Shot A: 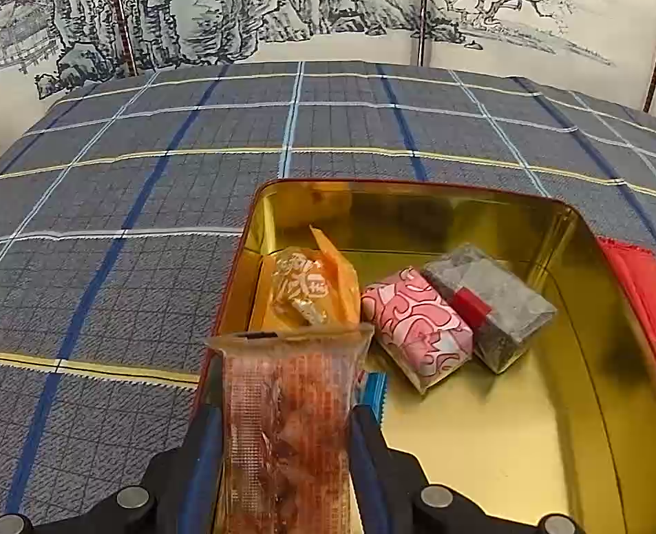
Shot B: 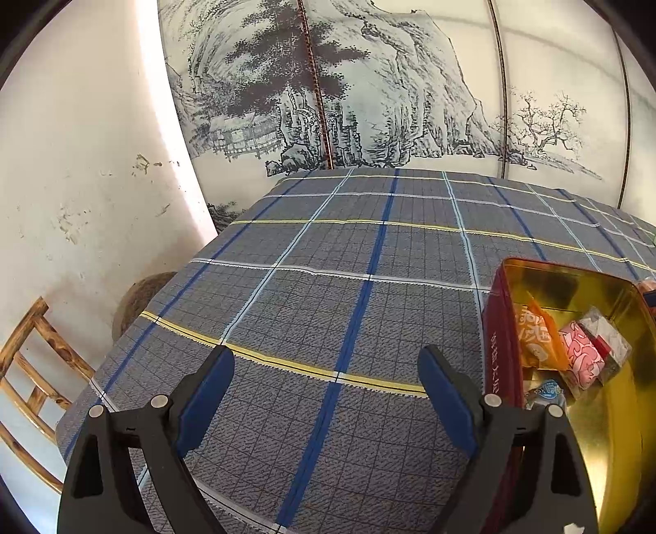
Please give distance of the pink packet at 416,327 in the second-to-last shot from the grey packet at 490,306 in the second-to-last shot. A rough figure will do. Roughly 4cm.
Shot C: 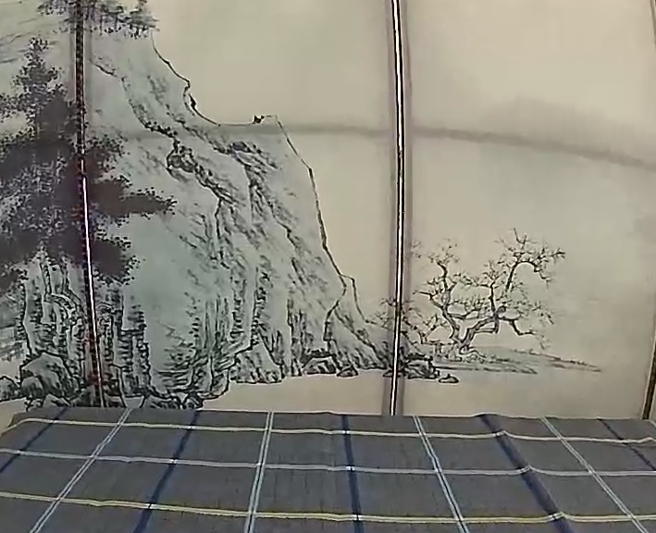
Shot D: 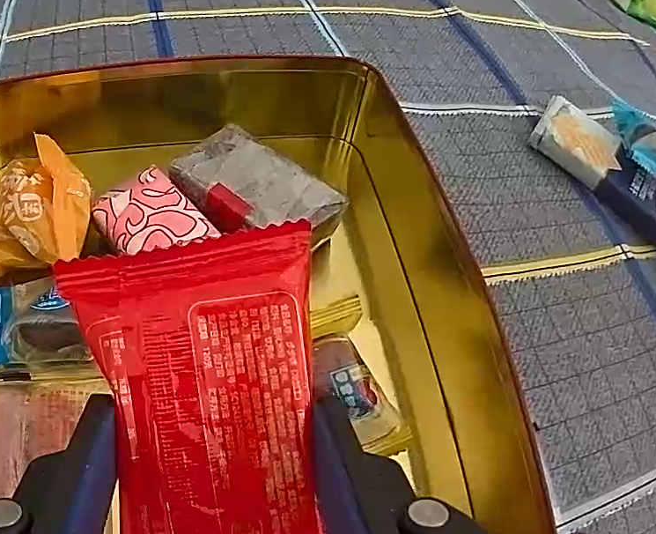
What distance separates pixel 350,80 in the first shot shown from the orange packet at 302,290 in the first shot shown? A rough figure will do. About 39cm, straight-line.
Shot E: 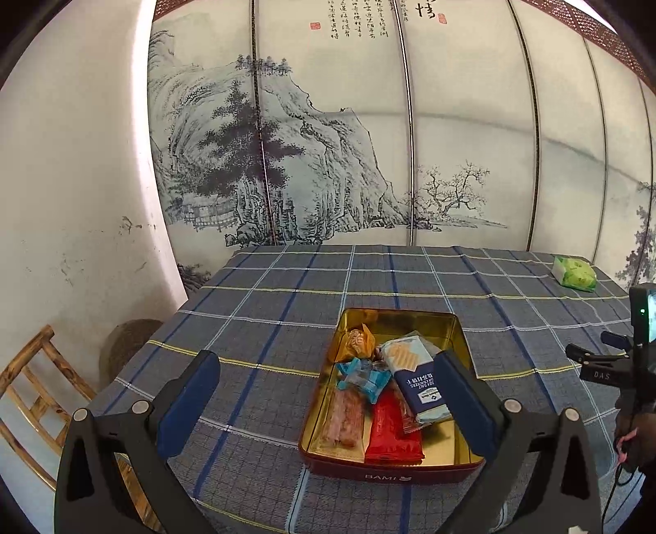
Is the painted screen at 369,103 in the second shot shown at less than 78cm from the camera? Yes
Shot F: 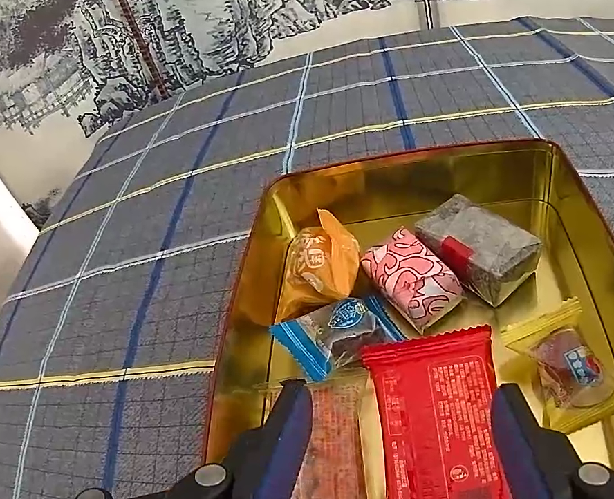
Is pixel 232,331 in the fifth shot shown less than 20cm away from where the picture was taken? No
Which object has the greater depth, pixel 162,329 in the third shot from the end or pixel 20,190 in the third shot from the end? That's pixel 20,190 in the third shot from the end.
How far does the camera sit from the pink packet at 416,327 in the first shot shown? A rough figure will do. The depth is 18cm.
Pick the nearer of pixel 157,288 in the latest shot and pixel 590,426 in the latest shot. Going with pixel 590,426 in the latest shot.
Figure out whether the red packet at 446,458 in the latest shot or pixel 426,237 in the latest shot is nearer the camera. Going with the red packet at 446,458 in the latest shot.
